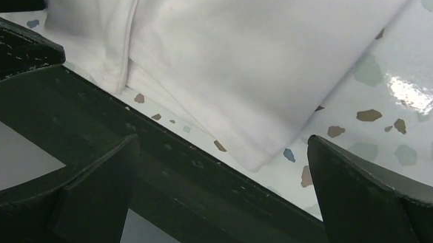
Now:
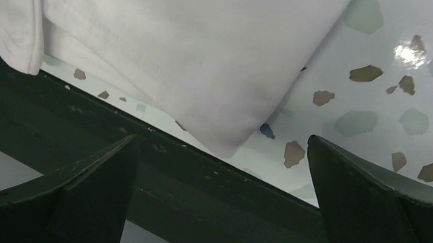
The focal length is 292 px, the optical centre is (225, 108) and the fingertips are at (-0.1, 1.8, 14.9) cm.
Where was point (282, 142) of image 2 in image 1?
[300, 165]
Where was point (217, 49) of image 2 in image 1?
[254, 87]
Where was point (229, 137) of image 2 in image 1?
[258, 158]
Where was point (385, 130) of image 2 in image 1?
[383, 160]
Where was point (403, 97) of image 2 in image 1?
[397, 135]
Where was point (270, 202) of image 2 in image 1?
[287, 217]
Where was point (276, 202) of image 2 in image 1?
[292, 217]
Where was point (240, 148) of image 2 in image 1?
[265, 166]
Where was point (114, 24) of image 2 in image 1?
[175, 62]
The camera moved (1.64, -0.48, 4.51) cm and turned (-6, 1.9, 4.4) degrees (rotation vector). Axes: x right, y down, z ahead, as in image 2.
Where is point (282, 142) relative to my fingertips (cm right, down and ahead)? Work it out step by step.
Match in image 1: (300, 165)
Lens distortion: small
With the camera's turn undone = (300, 165) rotated by (6, -1.9, -4.4) degrees = (292, 128)
Parallax in y = 128 - 142 = -14 px
Pixels from centre = 128 - 108 = 20 px
Depth = (focal length * move down - pixels from centre * move ahead) / parallax = (292 * (-0.48) - 20 * 4.51) / (-14) = (-140.16 - 90.2) / (-14) = -230.36 / (-14) = 16.5 cm
Right of the camera = (x - centre x) * depth / focal length = (282 - 225) * 16.5 / 292 = 3.2 cm
Down from the camera = (y - centre y) * depth / focal length = (142 - 108) * 16.5 / 292 = 1.9 cm
From the fingertips = (right, down, depth) - fingertips = (3.2, 1.9, 16.5) - (-0.1, 1.8, 14.9) = (3.3, 0.1, 1.6) cm
Would closing now pinch that exact spot? maybe
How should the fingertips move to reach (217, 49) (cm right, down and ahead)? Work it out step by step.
Match in image 1: (254, 87)
Lens distortion: small
With the camera's turn undone = (254, 87) rotated by (6, -1.9, -4.4) degrees = (242, 54)
Parallax in x = 242 - 217 = 25 px
Pixels from centre = 242 - 225 = 17 px
Depth = (focal length * move right - pixels from centre * move ahead) / parallax = (292 * 1.64 - 17 * 4.51) / 25 = (478.88 - 76.67) / 25 = 402.21 / 25 = 16.1 cm
Right of the camera = (x - centre x) * depth / focal length = (217 - 225) * 16.1 / 292 = -0.4 cm
Down from the camera = (y - centre y) * depth / focal length = (49 - 108) * 16.1 / 292 = -3.3 cm
From the fingertips = (right, down, depth) - fingertips = (-0.4, -3.3, 16.1) - (-0.1, 1.8, 14.9) = (-0.3, -5.1, 1.2) cm
Would closing now pinch that exact spot? no
